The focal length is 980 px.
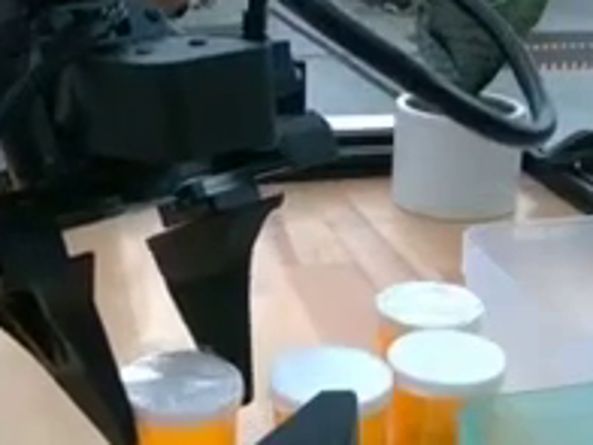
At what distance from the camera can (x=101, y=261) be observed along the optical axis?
652 millimetres

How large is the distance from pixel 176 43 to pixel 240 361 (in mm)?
124

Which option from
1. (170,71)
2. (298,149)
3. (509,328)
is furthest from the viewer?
(509,328)

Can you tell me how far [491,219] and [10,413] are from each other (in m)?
0.391

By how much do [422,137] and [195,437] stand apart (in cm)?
41.9

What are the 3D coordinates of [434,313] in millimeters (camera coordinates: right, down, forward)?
(60, 39, 410)

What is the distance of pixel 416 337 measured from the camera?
388 millimetres

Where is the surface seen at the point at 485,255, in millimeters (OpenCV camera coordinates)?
(96, 17, 484)

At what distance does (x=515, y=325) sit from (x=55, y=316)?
22.4cm

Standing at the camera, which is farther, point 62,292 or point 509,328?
point 509,328

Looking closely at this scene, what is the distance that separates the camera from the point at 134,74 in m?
0.294

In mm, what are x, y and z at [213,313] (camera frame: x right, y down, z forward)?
(-30, 35, 372)

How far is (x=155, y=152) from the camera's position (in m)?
0.300

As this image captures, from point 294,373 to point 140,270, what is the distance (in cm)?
28.8

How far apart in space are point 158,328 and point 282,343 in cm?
7.4

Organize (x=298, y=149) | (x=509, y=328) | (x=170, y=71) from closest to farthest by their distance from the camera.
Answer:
(x=170, y=71), (x=298, y=149), (x=509, y=328)

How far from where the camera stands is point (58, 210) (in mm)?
322

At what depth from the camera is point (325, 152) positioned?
39.1 cm

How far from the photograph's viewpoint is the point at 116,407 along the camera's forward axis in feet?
1.089

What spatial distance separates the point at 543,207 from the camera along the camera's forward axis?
2.418 ft

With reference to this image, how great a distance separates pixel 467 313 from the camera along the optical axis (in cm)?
41.3

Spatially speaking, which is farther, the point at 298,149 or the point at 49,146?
the point at 298,149
